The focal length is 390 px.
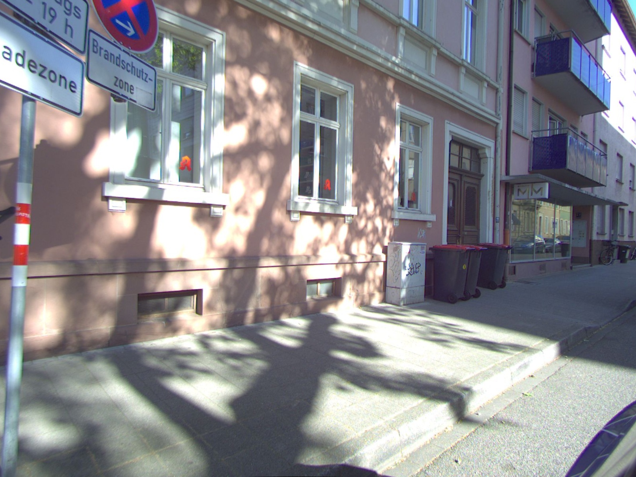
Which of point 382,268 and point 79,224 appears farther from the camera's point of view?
point 382,268

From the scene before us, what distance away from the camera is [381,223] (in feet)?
23.7

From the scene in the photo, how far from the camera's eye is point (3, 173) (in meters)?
3.38

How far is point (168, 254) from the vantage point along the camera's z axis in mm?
4478

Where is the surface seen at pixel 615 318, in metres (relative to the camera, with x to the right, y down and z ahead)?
(5.42, 1.40, 7.53)

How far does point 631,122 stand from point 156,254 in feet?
90.2

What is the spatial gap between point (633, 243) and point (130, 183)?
1120 inches

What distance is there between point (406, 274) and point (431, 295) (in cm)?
134

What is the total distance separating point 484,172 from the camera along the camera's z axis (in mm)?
10452

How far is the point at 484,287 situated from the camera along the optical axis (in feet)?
31.1

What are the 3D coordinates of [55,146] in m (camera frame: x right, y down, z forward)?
(-2.53, -0.85, 3.66)

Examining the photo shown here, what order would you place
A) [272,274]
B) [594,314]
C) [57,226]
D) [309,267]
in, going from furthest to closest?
[594,314] → [309,267] → [272,274] → [57,226]

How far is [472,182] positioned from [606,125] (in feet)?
43.2

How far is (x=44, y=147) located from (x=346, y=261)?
4375 mm

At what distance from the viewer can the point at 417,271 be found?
24.2 ft

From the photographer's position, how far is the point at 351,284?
6621 millimetres

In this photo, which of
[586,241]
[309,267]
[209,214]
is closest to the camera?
[209,214]

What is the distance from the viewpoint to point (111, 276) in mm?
3973

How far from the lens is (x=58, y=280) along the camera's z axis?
3.64m

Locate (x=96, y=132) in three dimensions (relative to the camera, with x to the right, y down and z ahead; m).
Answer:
(-2.26, -1.04, 3.90)

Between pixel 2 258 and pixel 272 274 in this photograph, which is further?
pixel 272 274

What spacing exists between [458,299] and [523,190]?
5.34 m

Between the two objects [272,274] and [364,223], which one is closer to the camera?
[272,274]
